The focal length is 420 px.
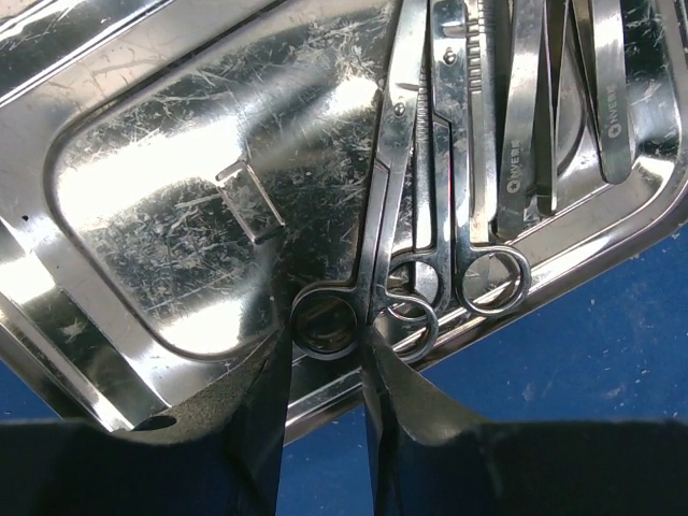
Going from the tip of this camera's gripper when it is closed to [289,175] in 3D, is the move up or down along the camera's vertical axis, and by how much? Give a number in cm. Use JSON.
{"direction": "up", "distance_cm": 5.2}

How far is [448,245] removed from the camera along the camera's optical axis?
0.147m

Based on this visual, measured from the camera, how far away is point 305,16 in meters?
0.122

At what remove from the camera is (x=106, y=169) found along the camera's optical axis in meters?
0.129

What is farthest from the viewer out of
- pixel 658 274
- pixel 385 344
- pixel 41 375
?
pixel 658 274

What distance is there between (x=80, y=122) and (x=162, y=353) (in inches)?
3.16

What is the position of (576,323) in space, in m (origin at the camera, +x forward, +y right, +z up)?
(0.170, 0.092, -0.025)

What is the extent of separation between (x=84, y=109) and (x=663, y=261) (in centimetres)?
21.3

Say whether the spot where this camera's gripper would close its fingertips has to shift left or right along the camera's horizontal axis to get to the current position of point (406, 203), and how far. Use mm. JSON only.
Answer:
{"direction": "right", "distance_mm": 27}

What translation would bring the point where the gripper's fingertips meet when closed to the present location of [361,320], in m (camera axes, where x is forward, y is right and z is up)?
(0.000, 0.012, 0.003)

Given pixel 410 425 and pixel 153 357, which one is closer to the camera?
pixel 410 425

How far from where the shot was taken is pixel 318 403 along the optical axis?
0.524 feet

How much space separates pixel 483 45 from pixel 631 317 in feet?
0.412

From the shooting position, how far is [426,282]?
150 mm

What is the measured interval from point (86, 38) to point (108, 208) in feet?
0.160

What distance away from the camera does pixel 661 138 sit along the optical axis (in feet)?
0.467

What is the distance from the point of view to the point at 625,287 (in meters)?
0.167

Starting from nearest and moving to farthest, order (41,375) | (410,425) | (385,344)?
(410,425) → (385,344) → (41,375)

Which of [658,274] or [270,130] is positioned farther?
[658,274]

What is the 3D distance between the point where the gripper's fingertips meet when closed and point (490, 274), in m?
0.062

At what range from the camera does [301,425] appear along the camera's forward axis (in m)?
0.161

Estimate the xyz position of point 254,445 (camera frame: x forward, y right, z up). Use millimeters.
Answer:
(81, -19, -36)

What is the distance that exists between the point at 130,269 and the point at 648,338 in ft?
0.676

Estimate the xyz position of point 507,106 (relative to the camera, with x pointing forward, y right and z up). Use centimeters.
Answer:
(13.3, 5.0, 4.9)

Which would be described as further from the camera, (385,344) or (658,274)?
(658,274)

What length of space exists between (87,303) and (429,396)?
0.121 m

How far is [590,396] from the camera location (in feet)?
0.596
